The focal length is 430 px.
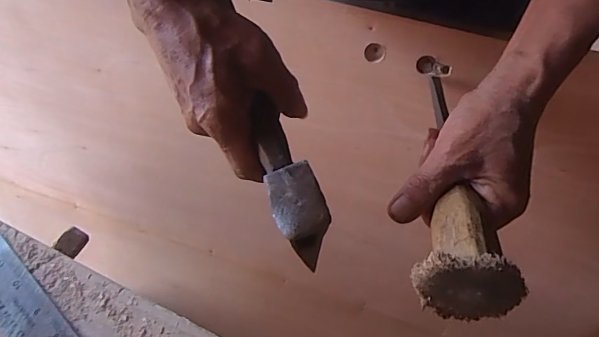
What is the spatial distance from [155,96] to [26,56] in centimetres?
19.7

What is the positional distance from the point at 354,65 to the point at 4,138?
629mm

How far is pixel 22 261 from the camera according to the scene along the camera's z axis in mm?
333

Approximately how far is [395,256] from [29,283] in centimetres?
46.8

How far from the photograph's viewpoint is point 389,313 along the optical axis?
0.703 metres

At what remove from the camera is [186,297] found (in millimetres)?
845

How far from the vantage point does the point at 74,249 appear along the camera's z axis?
1.838 feet

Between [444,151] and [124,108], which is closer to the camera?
[444,151]

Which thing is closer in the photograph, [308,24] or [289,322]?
[308,24]

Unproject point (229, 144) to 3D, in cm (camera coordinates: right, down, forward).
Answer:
(-4.7, -1.6, 28.4)

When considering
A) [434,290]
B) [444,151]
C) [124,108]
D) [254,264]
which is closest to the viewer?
[434,290]

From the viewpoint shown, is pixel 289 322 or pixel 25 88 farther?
pixel 289 322

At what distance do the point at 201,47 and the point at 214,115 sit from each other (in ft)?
0.143

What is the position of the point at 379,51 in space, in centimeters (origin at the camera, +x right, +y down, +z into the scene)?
(8.8, -12.9, 47.0)

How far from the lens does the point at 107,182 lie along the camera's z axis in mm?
702

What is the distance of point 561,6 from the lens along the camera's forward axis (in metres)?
0.282

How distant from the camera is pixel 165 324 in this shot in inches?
12.34

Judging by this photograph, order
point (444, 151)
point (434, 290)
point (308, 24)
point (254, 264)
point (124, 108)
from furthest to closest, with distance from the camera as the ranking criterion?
point (254, 264), point (124, 108), point (308, 24), point (444, 151), point (434, 290)

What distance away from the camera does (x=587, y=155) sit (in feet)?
1.521

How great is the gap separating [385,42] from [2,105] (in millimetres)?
626

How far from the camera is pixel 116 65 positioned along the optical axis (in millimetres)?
578

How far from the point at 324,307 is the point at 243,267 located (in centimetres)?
15.6

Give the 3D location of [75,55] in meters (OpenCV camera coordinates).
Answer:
(-0.306, -0.154, 0.571)
